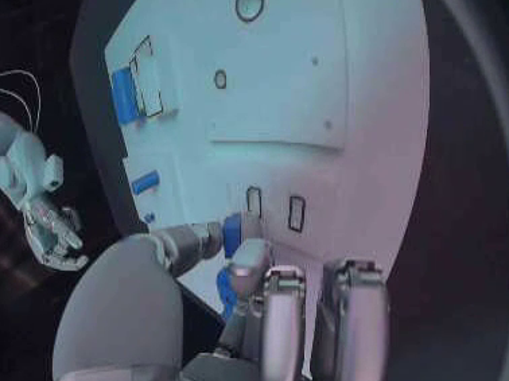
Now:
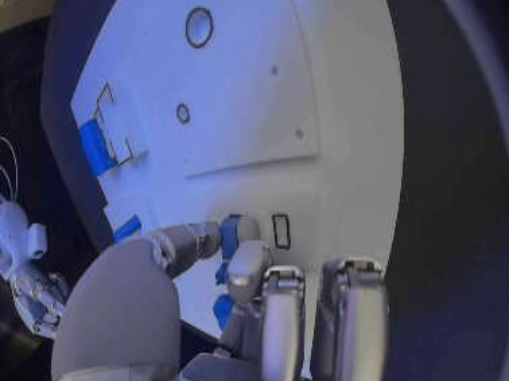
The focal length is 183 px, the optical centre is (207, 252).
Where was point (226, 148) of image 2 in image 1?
[257, 122]
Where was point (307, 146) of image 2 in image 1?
[333, 138]
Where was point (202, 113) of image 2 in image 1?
[240, 84]
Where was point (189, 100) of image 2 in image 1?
[228, 68]
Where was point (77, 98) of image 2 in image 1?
[112, 46]
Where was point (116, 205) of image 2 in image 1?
[137, 157]
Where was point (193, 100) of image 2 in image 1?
[232, 69]
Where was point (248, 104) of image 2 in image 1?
[285, 86]
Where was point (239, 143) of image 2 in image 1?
[270, 120]
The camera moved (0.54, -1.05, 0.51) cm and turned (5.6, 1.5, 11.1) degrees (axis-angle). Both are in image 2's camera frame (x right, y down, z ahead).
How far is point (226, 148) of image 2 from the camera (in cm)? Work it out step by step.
Same point in image 1: (257, 122)
Lens distortion: too large to triangulate
Depth ≈ 11.6 cm
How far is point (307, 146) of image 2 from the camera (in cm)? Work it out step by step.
Same point in image 1: (333, 138)
Lens distortion: too large to triangulate
Depth ≈ 8.6 cm
